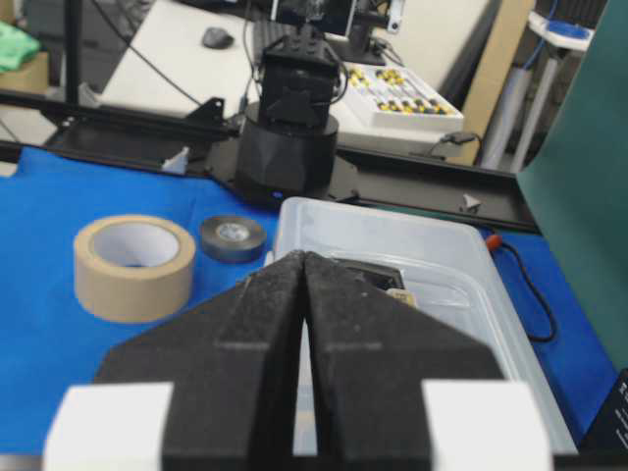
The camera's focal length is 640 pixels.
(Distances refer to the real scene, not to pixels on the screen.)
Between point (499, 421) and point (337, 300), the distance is 42 mm.
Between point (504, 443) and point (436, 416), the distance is 9 mm.
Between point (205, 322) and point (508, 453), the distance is 49 mm.
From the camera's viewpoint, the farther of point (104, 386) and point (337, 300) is point (337, 300).
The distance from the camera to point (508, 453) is 77 mm.
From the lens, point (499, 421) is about 78 mm away.
